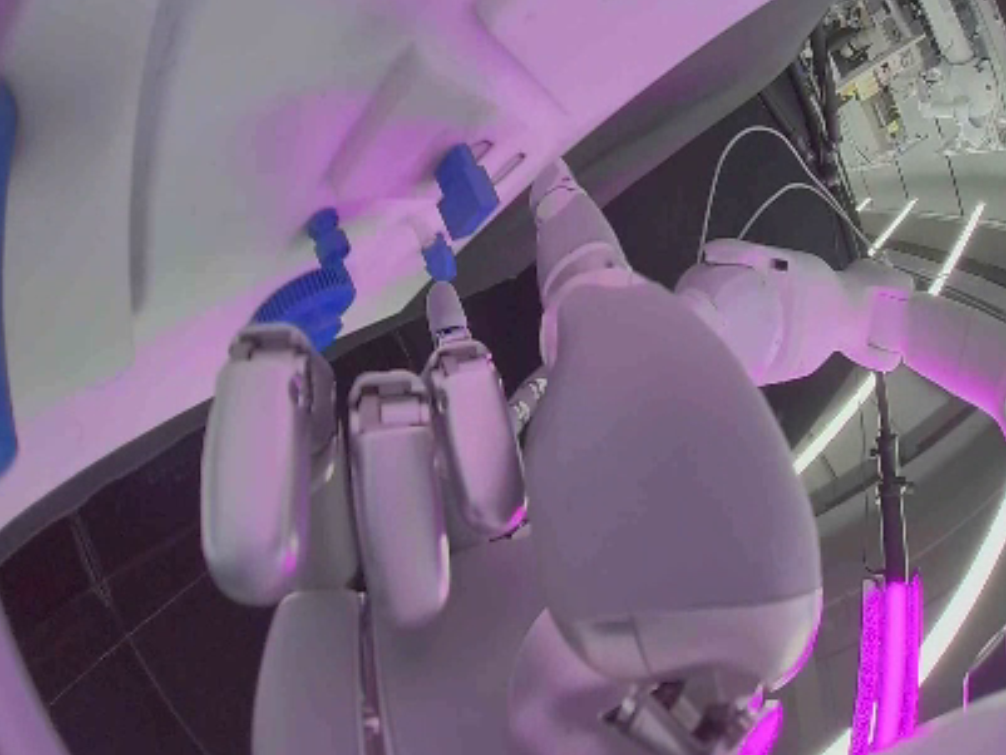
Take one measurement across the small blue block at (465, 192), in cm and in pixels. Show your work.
Physical span ≈ 2.1 cm
Edges: (439, 201), (492, 185)
Span in pixels = √((492 - 439)² + (201 - 185)²) = 55 px
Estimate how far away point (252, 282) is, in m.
0.102
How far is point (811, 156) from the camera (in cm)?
47.1
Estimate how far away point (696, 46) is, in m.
0.158
